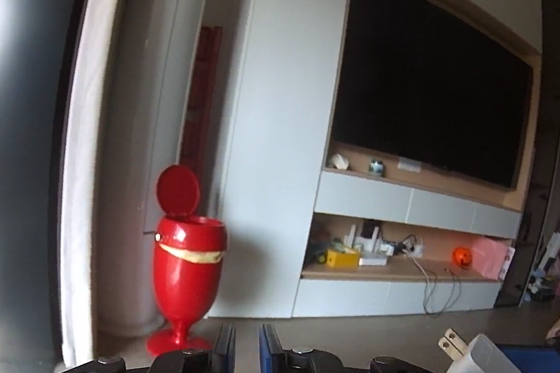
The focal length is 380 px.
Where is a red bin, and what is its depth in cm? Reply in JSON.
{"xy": [191, 244], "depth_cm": 118.9}
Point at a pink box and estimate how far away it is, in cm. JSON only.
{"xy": [488, 251], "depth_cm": 229.3}
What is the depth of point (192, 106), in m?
1.698
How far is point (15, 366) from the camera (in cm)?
111.2
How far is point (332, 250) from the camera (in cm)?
200.3
